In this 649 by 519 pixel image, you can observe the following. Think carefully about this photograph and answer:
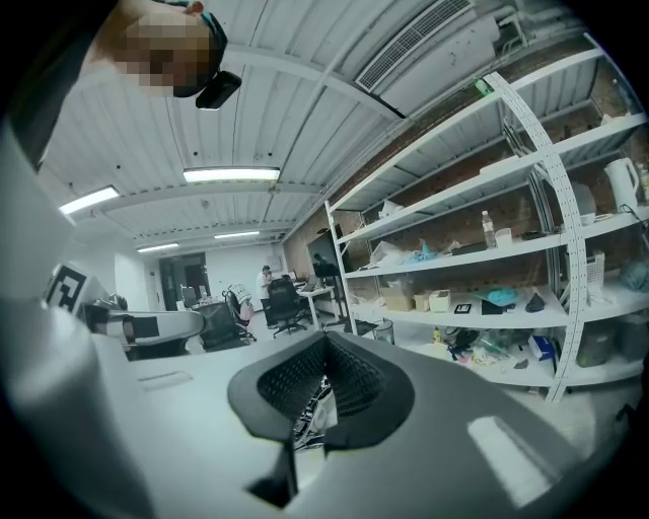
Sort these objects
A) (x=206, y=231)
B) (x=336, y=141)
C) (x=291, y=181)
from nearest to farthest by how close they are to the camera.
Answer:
(x=336, y=141), (x=291, y=181), (x=206, y=231)

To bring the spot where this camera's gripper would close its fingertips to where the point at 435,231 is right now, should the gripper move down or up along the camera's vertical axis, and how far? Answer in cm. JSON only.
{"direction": "up", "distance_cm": 31.2}

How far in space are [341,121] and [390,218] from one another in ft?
4.694

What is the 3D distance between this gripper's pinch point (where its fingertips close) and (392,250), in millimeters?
1373

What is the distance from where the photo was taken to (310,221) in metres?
3.546

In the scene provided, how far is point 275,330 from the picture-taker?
2.922 m

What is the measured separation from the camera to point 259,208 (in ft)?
10.737

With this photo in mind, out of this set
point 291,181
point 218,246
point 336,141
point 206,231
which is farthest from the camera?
point 218,246

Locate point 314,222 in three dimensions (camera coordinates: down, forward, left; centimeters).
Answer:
(-78.8, 337.4, 25.3)

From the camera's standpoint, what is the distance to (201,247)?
4.152 meters

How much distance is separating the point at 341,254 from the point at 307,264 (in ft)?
7.516

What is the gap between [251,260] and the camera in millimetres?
4968

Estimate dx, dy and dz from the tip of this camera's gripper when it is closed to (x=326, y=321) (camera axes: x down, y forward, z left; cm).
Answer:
(125.9, 286.7, -0.4)

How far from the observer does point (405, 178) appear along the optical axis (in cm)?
130.9

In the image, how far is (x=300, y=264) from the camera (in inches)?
173.61

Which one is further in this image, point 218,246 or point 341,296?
point 218,246

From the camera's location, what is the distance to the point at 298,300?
2.860 meters

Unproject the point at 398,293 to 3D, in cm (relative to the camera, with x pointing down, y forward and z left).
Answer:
(30.4, 120.2, -60.5)

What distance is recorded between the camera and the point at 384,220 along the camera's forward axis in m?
1.167

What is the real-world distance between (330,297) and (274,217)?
260.1 centimetres

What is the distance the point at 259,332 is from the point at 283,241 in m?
3.190

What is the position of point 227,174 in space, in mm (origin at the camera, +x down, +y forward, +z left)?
(-956, 1461, 1137)

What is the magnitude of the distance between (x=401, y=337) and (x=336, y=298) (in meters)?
1.343

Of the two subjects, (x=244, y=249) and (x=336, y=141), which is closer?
(x=336, y=141)

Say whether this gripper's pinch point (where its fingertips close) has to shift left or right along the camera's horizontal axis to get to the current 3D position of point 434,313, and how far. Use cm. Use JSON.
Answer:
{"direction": "right", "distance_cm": 81.7}

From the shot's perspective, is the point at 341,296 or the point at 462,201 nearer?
the point at 462,201

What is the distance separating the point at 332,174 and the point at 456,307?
2683mm
